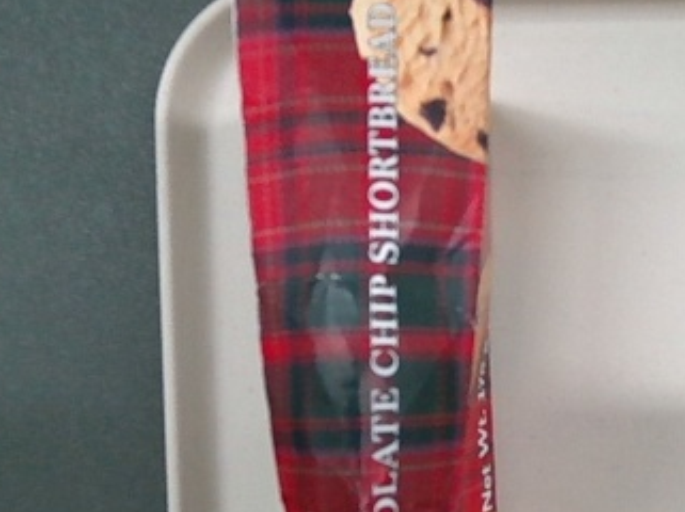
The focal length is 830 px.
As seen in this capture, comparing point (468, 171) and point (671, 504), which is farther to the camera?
point (671, 504)

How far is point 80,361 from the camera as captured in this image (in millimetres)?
216

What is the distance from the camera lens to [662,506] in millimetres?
199

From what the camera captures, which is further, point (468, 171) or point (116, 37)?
point (116, 37)

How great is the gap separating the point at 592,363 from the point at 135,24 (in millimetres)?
143

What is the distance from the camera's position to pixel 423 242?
0.378 feet

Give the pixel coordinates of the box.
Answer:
(380, 314)

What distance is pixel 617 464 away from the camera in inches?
7.89

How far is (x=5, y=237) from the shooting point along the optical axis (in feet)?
0.72

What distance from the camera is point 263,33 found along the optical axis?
0.12 m

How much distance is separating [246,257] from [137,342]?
0.04 meters

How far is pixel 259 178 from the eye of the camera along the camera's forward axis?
0.393 ft

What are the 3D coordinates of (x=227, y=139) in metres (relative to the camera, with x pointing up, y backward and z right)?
(0.029, -0.214, -0.028)

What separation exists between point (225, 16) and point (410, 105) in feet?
0.36

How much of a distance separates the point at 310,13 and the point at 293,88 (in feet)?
0.03

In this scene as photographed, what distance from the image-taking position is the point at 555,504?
201mm

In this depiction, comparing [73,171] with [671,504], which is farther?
[73,171]

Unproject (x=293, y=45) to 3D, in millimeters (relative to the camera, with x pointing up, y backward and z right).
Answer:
(28, -116, -6)
